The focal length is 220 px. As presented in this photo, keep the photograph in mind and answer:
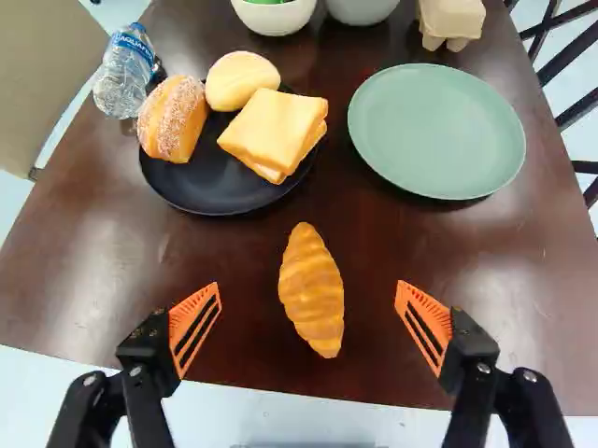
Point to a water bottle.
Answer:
[125,73]

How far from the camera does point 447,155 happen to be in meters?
0.315

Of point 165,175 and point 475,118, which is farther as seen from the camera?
point 475,118

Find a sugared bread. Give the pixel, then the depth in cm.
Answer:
(173, 119), 28.1 cm

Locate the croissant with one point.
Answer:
(313, 291)

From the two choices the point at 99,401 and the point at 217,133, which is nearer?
the point at 99,401

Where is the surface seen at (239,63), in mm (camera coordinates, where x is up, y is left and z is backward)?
(238, 94, -305)

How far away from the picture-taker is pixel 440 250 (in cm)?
27.3

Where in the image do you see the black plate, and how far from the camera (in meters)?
(225, 176), 0.311 meters

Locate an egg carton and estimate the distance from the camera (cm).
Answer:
(451, 18), 35.1 cm

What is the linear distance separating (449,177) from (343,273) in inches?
7.83

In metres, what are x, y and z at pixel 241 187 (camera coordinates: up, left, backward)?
(0.065, 0.090, -0.304)

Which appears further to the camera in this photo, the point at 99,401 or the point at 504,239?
the point at 504,239

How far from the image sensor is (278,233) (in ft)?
0.929

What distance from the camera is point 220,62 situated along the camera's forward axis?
1.008 ft

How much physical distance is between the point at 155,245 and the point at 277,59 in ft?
1.233

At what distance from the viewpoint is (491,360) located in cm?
10.5

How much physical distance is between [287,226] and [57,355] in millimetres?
292

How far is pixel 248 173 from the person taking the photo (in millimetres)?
312

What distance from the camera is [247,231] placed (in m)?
0.284

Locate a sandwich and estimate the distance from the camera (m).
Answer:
(275, 133), 0.281 m

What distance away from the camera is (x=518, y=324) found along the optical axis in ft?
0.798

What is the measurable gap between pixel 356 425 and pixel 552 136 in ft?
1.614
